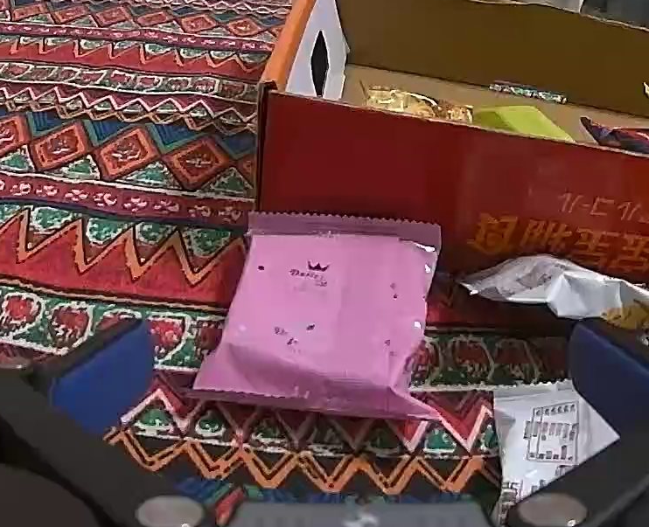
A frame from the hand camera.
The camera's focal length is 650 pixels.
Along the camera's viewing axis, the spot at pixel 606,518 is 62 mm out.
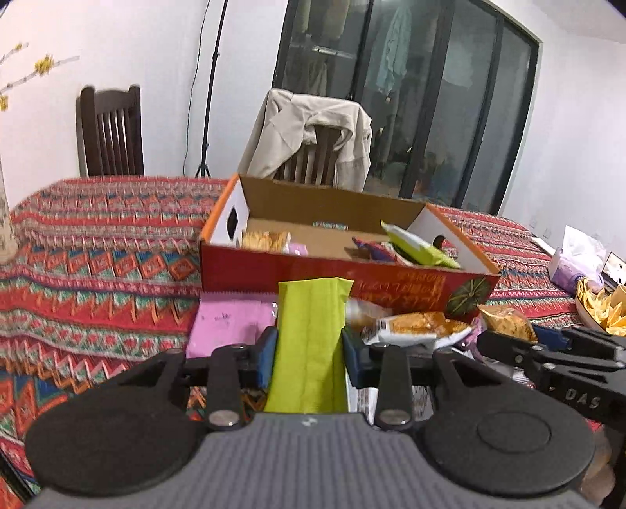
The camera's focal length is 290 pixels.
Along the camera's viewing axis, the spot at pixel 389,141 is 2222 mm out.
